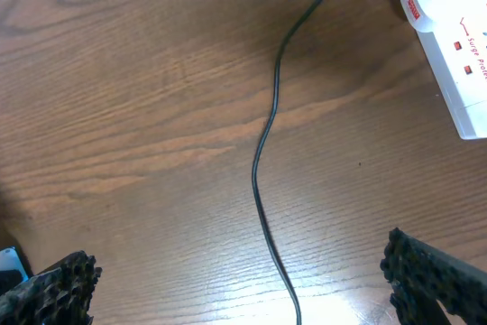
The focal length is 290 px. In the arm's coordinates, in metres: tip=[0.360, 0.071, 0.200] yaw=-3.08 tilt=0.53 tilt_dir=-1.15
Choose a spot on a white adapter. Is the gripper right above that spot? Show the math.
White adapter: at (467, 28)
Spot straight below the gripper: (269, 209)
Offset right in the picture ≈ 0.167 m
Offset up in the picture ≈ 0.156 m
Picture right, in the arm's axes = (cos(yaw), sin(yaw)) = (cos(-3.08), sin(-3.08)) = (-0.998, -0.062)
Picture up, in the arm's axes = (-sin(yaw), cos(yaw)) = (0.062, -0.998)
Move = offset right · picture right + offset up · picture up = 0.167 · (-0.998, -0.062) + 0.156 · (0.062, -0.998) = (-0.157, -0.166) m
New position = tip + move = (0.360, 0.071) + (-0.157, -0.166) = (0.203, -0.095) m
Distance to move = √((-0.157)² + (-0.166)²) = 0.228 m
Lined up (within 0.02 m)? 0.228 ≥ 0.02, so no
